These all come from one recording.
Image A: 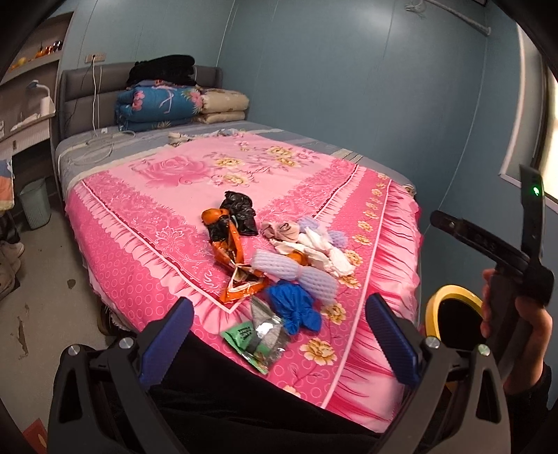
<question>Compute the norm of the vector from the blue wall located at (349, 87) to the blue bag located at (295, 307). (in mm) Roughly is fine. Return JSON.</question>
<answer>{"result_mm": 1859}</answer>
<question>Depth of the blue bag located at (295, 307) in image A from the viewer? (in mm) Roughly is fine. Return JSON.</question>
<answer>{"result_mm": 295}</answer>
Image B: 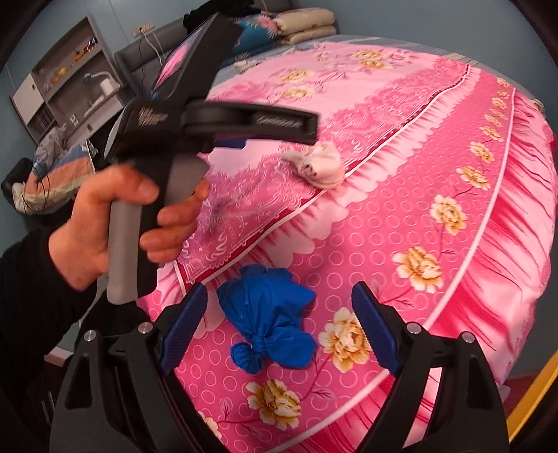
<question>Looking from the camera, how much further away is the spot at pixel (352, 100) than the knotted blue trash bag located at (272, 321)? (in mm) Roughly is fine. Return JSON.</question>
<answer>{"result_mm": 230}</answer>
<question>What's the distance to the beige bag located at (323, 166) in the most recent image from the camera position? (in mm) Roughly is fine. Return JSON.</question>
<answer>{"result_mm": 221}</answer>
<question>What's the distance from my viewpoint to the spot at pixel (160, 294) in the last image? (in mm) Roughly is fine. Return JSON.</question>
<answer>{"result_mm": 222}</answer>
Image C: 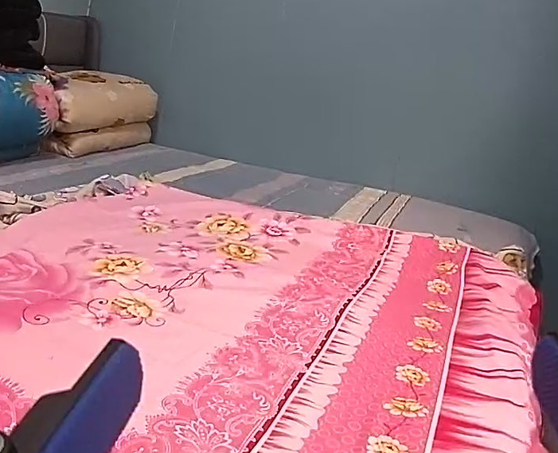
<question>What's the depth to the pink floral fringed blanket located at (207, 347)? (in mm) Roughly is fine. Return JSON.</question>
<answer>{"result_mm": 697}</answer>
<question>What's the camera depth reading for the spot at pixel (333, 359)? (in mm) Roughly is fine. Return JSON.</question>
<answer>{"result_mm": 691}</answer>
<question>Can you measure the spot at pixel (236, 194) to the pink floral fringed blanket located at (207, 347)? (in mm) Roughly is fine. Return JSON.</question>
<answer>{"result_mm": 941}</answer>
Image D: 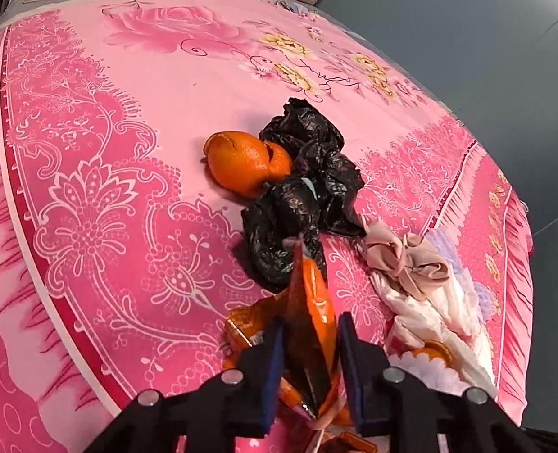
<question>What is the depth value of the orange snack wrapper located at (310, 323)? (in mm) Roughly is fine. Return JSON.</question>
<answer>{"result_mm": 101}</answer>
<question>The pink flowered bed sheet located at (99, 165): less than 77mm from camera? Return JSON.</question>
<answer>{"result": false}</answer>
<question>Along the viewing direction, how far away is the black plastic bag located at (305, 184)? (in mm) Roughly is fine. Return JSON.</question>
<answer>{"result_mm": 187}</answer>
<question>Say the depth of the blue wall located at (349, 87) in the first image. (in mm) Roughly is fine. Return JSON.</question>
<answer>{"result_mm": 1420}</answer>
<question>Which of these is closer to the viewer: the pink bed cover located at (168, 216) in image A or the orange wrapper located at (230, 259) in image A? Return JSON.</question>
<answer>{"result": "orange wrapper"}</answer>
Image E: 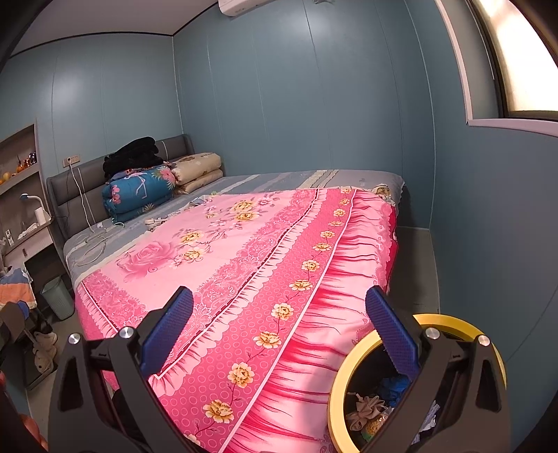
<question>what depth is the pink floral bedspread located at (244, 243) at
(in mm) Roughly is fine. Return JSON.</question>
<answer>{"result_mm": 761}</answer>
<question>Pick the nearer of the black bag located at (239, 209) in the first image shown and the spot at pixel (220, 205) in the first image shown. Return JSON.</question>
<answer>{"result": "black bag located at (239, 209) in the first image shown"}</answer>
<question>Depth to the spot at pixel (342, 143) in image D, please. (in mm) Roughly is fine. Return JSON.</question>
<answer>{"result_mm": 251}</answer>
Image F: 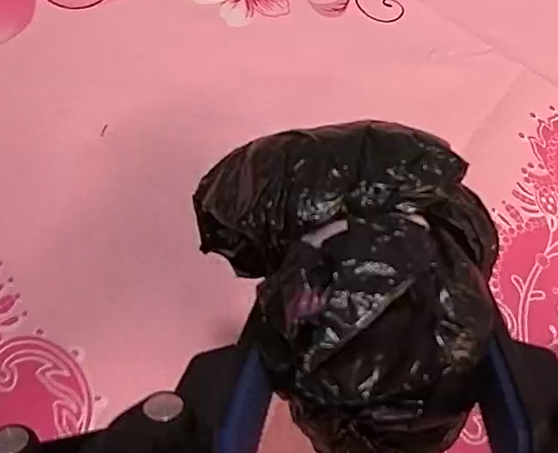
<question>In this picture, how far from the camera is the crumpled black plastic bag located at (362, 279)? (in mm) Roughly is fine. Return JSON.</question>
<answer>{"result_mm": 95}</answer>
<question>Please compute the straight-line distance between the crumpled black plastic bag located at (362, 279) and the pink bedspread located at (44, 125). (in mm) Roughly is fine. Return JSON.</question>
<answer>{"result_mm": 193}</answer>
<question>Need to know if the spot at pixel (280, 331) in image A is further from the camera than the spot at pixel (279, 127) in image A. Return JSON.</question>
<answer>{"result": false}</answer>
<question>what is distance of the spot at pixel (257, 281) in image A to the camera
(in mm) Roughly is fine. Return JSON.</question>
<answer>{"result_mm": 336}</answer>
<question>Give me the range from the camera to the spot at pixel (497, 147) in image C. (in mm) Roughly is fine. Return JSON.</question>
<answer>{"result_mm": 1701}</answer>
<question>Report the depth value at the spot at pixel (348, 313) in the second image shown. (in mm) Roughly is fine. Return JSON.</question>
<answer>{"result_mm": 162}</answer>
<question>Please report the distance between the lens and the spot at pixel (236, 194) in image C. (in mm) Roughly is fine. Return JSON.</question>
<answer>{"result_mm": 1594}</answer>
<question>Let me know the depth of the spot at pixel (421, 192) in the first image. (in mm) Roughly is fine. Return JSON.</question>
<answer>{"result_mm": 1484}</answer>
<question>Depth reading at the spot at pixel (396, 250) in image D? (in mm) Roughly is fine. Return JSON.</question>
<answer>{"result_mm": 194}</answer>
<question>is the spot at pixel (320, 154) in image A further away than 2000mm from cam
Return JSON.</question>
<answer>{"result": false}</answer>
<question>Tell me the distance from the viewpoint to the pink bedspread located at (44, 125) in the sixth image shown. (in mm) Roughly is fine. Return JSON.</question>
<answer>{"result_mm": 230}</answer>
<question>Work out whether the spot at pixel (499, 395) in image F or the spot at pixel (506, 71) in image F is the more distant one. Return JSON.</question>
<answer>{"result": "spot at pixel (506, 71) in image F"}</answer>
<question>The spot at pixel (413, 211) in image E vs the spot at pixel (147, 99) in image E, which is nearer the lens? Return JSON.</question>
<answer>{"result": "spot at pixel (413, 211) in image E"}</answer>
